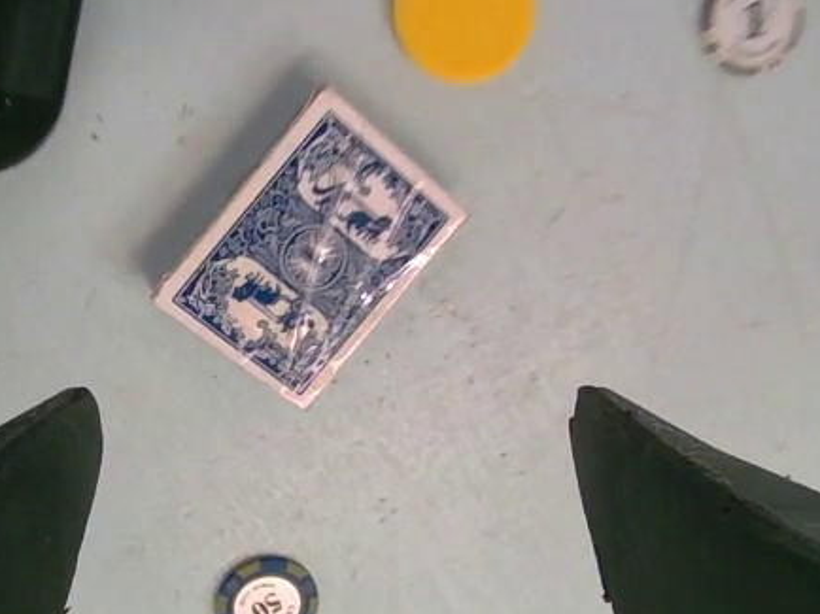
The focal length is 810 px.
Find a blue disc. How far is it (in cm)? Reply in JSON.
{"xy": [269, 599], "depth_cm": 31.6}
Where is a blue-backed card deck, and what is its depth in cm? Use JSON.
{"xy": [290, 278], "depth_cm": 27.0}
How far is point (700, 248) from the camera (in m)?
0.318
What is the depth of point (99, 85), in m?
0.262
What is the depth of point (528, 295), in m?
0.309
